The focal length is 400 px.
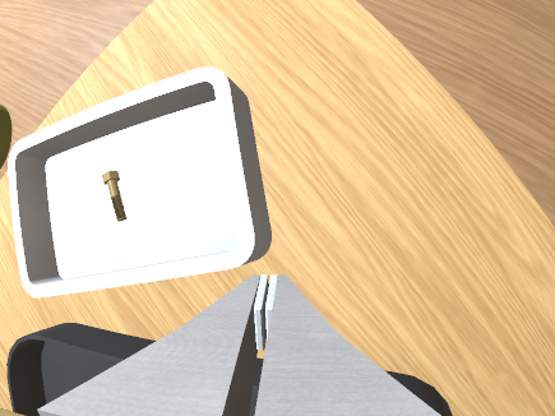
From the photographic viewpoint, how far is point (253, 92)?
0.20 metres

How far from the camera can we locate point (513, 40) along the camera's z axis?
0.569 feet

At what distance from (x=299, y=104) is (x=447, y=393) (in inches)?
6.56

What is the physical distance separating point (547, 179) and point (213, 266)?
169mm

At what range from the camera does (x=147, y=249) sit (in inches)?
8.32

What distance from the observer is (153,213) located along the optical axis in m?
0.21

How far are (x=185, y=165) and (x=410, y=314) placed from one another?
0.14 m

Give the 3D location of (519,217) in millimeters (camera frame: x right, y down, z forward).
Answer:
(118, 4, 170)

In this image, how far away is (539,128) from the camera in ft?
0.56

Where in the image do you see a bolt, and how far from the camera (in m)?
(115,193), 0.209 m

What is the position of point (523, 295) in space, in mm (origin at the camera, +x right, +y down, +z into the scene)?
(122, 43, 168)

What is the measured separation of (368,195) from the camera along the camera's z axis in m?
0.19

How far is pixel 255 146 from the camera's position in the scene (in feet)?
0.66

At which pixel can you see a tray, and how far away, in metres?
(153, 188), 0.211 metres

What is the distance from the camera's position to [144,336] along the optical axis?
214 millimetres
